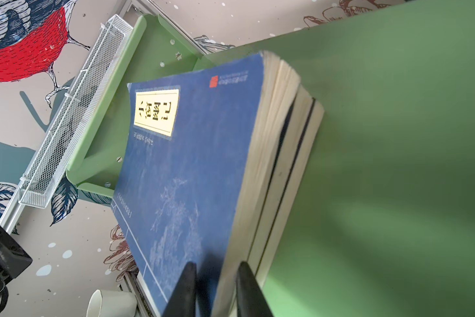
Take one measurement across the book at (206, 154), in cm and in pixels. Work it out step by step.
Physical span: about 13.4 cm
Edge pixels: (155, 304), (239, 59)
Span in the image = sqrt((239 - 155)^2 + (304 - 59)^2) = 259 px
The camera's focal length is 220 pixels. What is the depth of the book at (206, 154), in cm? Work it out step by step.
Distance from the camera = focal length * physical span / span in the image = 220 * 13.4 / 259 = 11.4 cm
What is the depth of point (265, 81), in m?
0.090
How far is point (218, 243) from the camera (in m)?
0.097
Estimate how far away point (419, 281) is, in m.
0.087
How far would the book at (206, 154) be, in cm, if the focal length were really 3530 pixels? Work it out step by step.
Distance from the camera = focal length * physical span / span in the image = 3530 * 13.4 / 259 = 182.6 cm
